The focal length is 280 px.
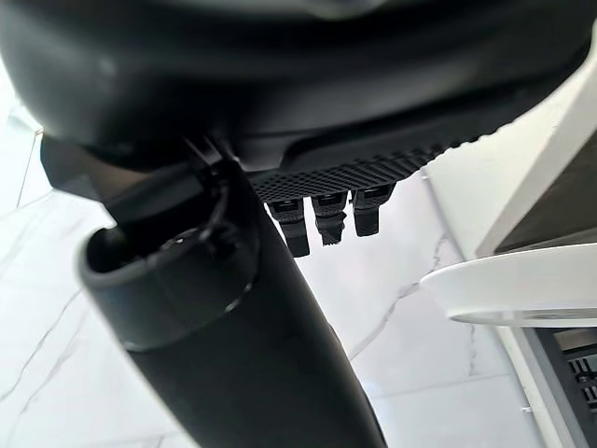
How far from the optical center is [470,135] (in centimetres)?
6.8

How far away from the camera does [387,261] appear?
1.800ft

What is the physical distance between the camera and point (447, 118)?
64mm

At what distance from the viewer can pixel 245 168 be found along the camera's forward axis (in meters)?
0.070

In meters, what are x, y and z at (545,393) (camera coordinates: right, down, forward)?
(0.313, 0.201, 0.353)

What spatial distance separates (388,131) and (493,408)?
0.550 metres

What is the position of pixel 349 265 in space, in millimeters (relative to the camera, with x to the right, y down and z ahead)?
(105, 64, 574)

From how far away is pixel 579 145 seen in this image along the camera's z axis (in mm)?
202

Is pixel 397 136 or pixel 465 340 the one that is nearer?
pixel 397 136

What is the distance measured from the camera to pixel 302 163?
7.4 centimetres

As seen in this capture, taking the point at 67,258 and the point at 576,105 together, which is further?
the point at 67,258

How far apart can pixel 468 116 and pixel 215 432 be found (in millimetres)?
91

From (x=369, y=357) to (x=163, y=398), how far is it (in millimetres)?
521

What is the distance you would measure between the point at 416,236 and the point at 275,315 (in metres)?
0.531

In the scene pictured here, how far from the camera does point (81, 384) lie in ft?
1.650

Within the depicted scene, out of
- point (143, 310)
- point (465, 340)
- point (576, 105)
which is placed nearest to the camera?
point (143, 310)

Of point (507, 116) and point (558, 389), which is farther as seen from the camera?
point (558, 389)

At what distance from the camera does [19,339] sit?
0.593 meters

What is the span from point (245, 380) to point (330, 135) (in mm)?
58

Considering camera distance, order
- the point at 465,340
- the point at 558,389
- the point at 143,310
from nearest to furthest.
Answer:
the point at 143,310, the point at 558,389, the point at 465,340

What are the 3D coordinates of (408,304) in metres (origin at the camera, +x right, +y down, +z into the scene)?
(0.201, 0.129, 0.516)

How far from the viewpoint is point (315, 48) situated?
0.047m

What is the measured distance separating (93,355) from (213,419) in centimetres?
59.8
